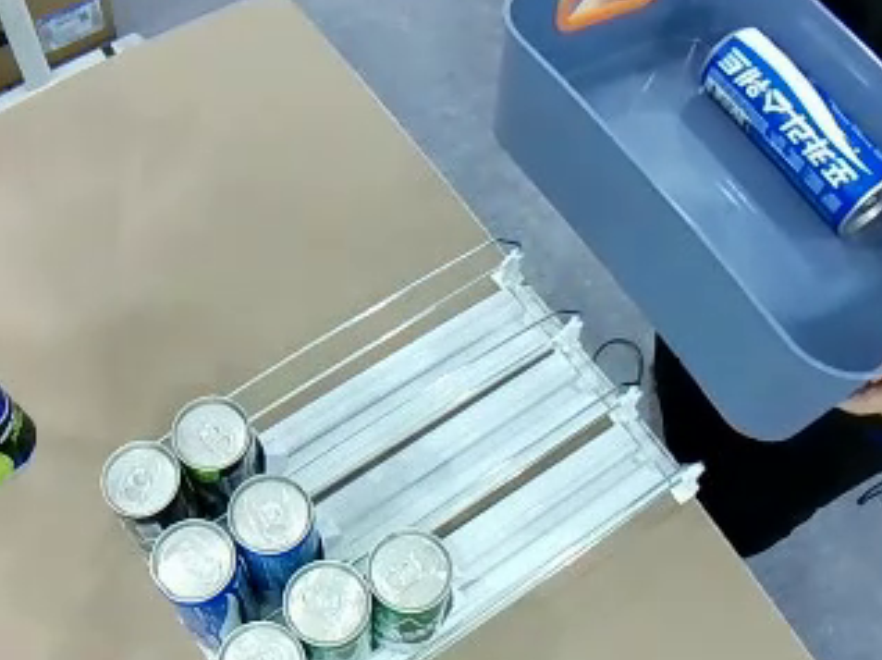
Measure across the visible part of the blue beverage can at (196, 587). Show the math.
True span ≈ 4.6 cm
Edges: (173, 603), (237, 560)
Span in the image = √((237 - 173)² + (603 - 560)²) = 77 px
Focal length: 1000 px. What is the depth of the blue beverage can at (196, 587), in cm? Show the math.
Depth = focal length · true span / span in the image = 1000 · 4.6 / 77 = 59.7 cm
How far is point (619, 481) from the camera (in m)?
0.76
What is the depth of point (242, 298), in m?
0.80
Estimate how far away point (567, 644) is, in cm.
71.2
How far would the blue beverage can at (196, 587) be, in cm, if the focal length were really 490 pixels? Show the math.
Depth = focal length · true span / span in the image = 490 · 4.6 / 77 = 29.3 cm
